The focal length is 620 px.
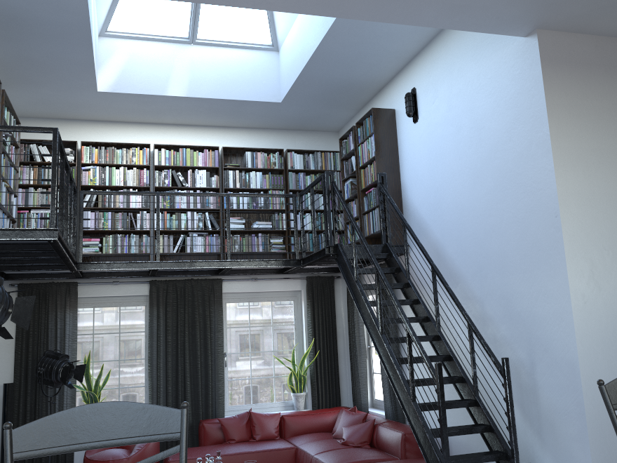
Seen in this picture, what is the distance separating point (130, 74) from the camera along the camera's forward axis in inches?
293

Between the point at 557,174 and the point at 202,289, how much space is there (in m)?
4.98

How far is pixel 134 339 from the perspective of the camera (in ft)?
26.5

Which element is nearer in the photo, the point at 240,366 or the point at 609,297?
the point at 609,297

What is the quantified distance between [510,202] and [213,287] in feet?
14.4

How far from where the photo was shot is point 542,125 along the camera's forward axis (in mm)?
4691

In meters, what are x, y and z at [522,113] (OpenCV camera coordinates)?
(1.71, -0.94, 4.92)

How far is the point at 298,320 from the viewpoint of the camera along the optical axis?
8709mm

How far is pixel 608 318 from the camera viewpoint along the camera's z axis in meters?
4.48

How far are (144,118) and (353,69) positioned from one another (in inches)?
118

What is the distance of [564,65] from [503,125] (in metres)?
0.67

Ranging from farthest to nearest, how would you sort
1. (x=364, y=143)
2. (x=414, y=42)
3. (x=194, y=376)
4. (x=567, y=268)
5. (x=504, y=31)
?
1. (x=194, y=376)
2. (x=364, y=143)
3. (x=414, y=42)
4. (x=504, y=31)
5. (x=567, y=268)

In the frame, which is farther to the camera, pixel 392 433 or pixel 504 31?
pixel 392 433

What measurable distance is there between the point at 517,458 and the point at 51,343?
18.1ft

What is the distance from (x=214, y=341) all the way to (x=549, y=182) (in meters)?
4.97

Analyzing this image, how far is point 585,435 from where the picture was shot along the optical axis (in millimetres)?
4289

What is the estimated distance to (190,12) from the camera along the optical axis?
739 centimetres

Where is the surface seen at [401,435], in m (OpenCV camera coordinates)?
(0.93, 2.05, 6.29)

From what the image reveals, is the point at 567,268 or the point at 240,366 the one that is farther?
the point at 240,366

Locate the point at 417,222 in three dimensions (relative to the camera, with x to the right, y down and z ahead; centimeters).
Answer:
(118, -10, 672)

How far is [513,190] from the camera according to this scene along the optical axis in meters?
5.05

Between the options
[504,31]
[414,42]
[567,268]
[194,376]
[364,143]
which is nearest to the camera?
[567,268]

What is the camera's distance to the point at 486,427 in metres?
4.88
